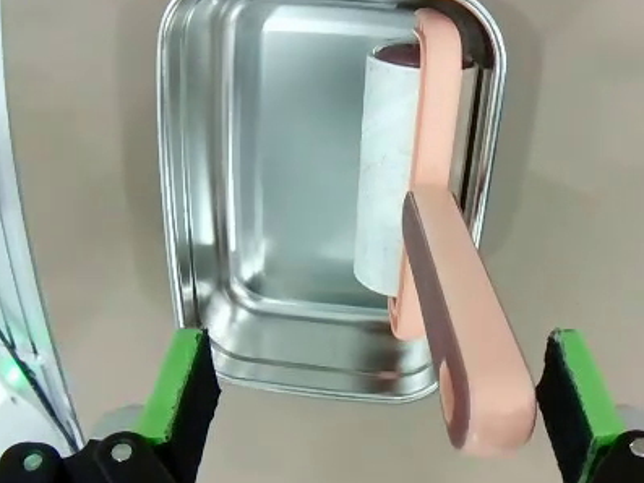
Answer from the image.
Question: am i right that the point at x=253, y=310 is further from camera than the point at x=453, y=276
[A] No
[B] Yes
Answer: B

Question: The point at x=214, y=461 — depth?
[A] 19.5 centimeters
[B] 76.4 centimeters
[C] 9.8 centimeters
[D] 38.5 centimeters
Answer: D

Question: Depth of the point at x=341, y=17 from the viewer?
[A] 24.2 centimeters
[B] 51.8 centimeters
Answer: A

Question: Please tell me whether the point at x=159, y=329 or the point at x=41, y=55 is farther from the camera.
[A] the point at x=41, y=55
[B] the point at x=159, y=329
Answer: B

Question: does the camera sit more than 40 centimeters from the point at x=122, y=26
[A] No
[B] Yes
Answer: A

